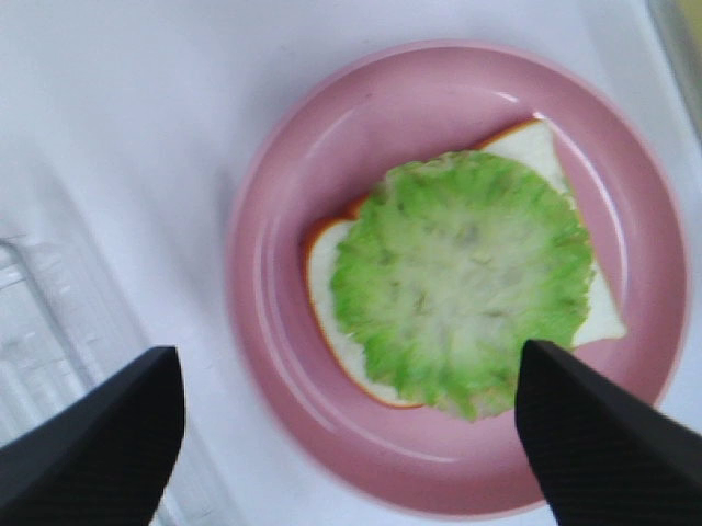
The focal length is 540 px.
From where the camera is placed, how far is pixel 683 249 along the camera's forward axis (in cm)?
24.6

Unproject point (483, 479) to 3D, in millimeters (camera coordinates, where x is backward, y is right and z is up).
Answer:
(-258, 63, -114)

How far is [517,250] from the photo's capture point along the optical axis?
0.24m

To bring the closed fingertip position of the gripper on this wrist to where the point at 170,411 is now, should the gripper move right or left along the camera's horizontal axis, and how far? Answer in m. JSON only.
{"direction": "left", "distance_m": 0.036}

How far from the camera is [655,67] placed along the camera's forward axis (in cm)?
27.9

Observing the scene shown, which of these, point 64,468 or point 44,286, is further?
point 44,286

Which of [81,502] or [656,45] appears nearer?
[81,502]

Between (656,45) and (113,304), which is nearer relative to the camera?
(113,304)

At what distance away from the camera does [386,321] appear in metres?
0.23

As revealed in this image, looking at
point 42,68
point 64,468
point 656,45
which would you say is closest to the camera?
point 64,468

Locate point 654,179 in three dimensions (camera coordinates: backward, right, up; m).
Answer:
(-0.245, 0.137, 0.027)

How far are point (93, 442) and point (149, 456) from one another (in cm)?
2.3

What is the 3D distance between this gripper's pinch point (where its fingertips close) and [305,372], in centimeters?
13.2

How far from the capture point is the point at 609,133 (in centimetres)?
24.4

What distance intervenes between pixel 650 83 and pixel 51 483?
30.5cm

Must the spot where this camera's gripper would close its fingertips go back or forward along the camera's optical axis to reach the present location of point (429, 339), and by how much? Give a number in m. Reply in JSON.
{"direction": "forward", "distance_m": 0.115}

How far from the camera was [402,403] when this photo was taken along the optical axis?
0.798 ft

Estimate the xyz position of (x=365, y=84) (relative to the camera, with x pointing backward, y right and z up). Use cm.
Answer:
(-23.4, 0.7, 6.7)

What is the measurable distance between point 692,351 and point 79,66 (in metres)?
0.33

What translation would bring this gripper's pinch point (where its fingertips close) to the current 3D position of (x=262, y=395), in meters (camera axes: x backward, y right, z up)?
(-0.110, -0.037, -0.035)

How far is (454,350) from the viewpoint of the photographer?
238mm

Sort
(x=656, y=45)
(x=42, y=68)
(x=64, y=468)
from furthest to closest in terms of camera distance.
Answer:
1. (x=656, y=45)
2. (x=42, y=68)
3. (x=64, y=468)

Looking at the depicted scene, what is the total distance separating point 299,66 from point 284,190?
0.06m

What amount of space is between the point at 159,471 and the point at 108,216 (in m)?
0.16

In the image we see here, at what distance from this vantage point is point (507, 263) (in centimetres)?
23.8

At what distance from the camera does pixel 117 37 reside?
0.24m
